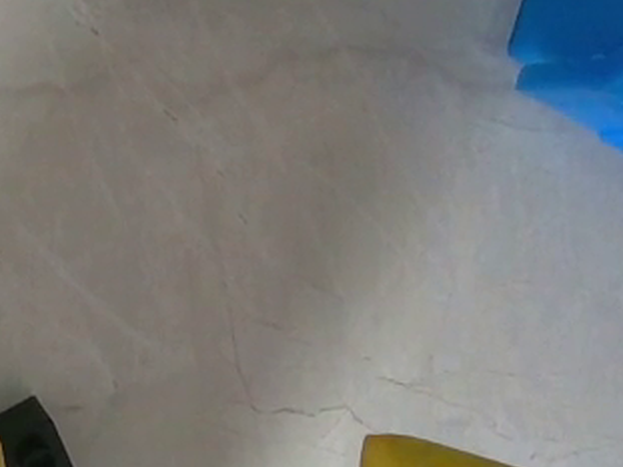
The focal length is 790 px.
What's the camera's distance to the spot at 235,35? 23.1 centimetres
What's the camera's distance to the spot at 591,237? 32.4 centimetres
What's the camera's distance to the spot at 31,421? 20.0 centimetres
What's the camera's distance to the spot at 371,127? 26.2 centimetres
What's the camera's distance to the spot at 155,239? 22.6 centimetres
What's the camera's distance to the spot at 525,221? 30.4 centimetres
